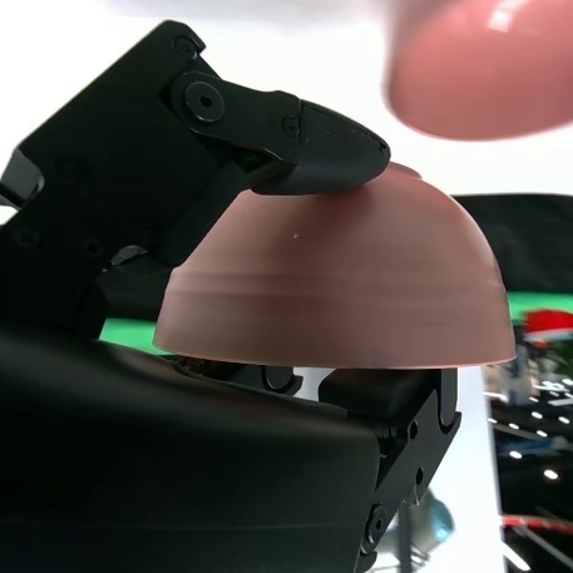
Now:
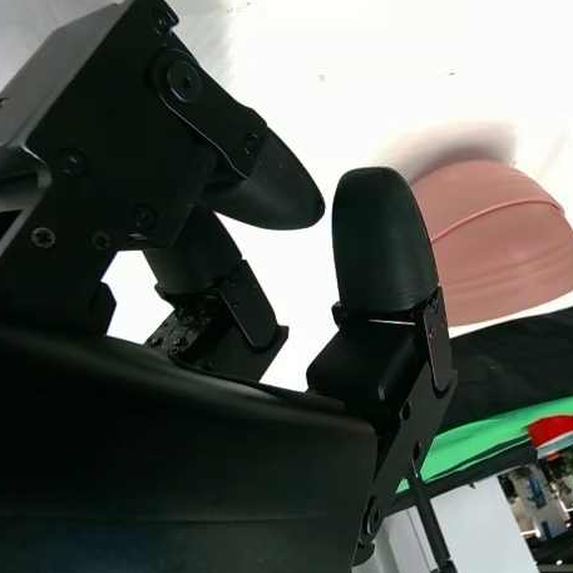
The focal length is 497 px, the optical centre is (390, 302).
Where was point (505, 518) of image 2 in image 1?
[475, 381]
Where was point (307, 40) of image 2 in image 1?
out of view
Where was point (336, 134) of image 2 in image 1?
out of view
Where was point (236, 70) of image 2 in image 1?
out of view
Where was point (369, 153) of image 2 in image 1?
out of view
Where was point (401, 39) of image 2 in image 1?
out of view
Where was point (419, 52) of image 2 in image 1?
out of view
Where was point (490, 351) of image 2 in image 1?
[513, 223]
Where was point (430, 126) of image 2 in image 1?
out of view
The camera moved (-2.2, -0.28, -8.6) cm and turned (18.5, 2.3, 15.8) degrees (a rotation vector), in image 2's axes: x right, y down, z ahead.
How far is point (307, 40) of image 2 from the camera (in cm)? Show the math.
Match in image 1: out of view, so can't triangulate
Estimated depth ≈ 20.9 cm
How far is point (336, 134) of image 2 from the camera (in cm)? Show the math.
Match in image 1: out of view, so can't triangulate
Estimated depth ≈ 26.4 cm
